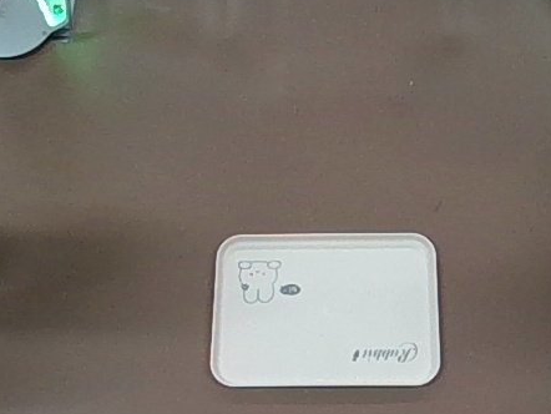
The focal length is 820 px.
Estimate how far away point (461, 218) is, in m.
1.169
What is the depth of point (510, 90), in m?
1.248
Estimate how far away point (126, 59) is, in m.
1.282
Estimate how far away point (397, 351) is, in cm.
110.2
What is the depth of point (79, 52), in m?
1.281
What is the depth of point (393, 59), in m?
1.258
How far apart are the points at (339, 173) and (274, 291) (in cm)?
20.5
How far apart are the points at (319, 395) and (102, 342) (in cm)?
30.5
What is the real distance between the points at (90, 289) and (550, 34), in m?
0.799
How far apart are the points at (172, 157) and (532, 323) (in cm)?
57.4
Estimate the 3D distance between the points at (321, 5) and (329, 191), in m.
0.325
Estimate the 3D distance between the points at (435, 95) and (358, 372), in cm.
45.1
